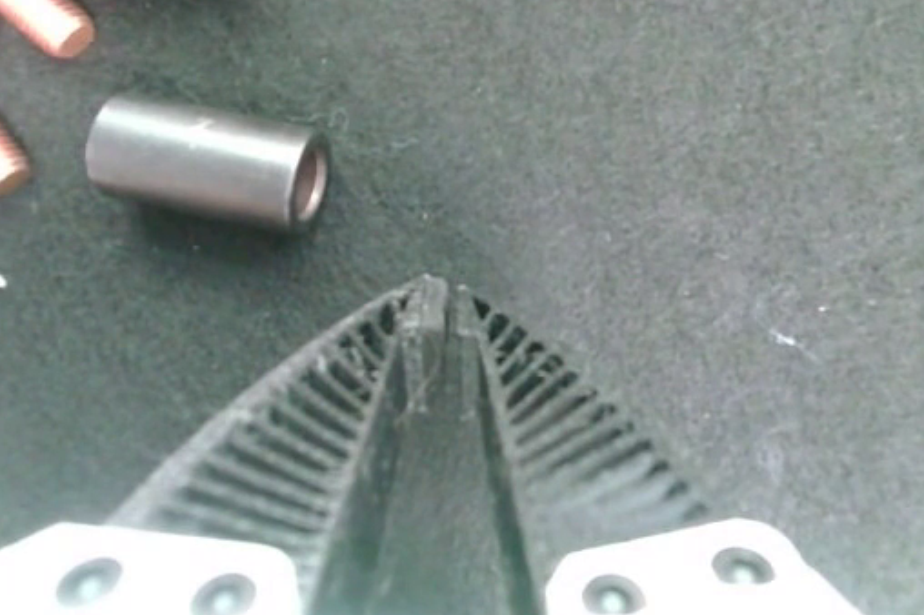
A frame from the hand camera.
Question: Teleop here, how wide is the sleeve so I can set the jaws? (Unit: cm) Number only.
Answer: 1.8

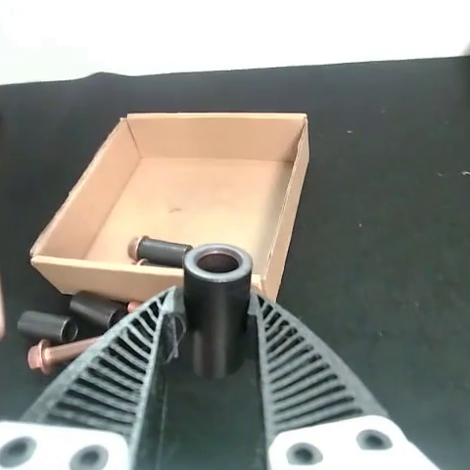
Question: Teleop here, how wide is the upright sleeve so I can set the jaws? (Unit: cm) Number only.
Answer: 1.8

